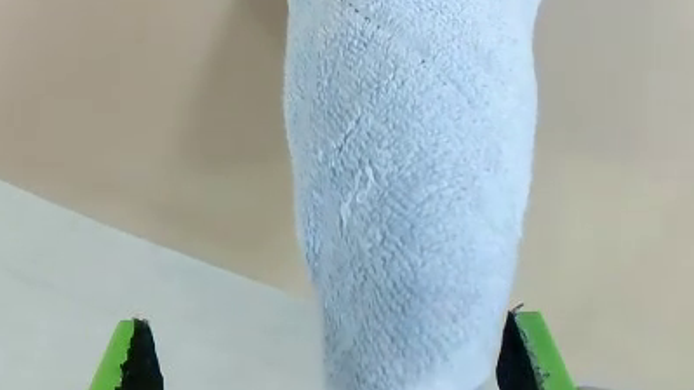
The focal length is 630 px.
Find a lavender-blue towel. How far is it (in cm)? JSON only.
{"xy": [430, 84], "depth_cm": 14.0}
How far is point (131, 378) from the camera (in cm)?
12.7
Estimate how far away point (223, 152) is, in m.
0.29
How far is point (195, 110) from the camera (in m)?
0.28
